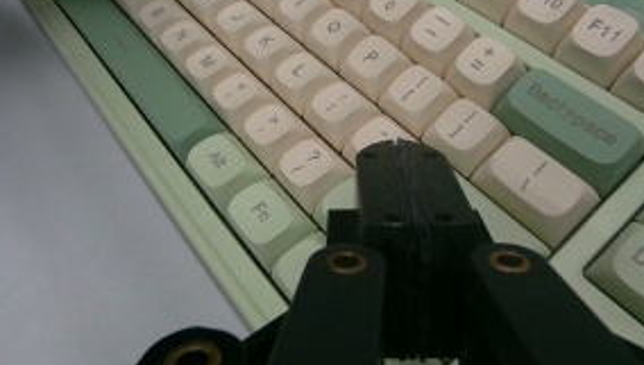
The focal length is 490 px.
Query: camera to the spot at 495,121 distance pls
In cm, please.
Result: around 12.9cm
Query: Of the spot at 139,221 and the spot at 549,100, which sits deeper in the scene?
Result: the spot at 139,221
Query: What's the additional depth of the spot at 39,230 compared with the spot at 361,191? In cm, please.
Result: around 10.0cm
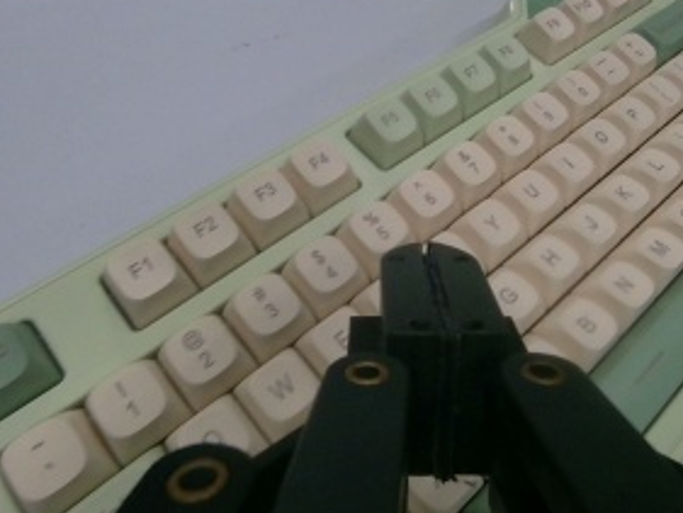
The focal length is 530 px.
Query: camera to the spot at 426,52 distance pls
In cm, please.
Result: around 24.5cm
Query: Of the spot at 453,88 and the spot at 81,305, which sits deeper in the scene?
Result: the spot at 453,88
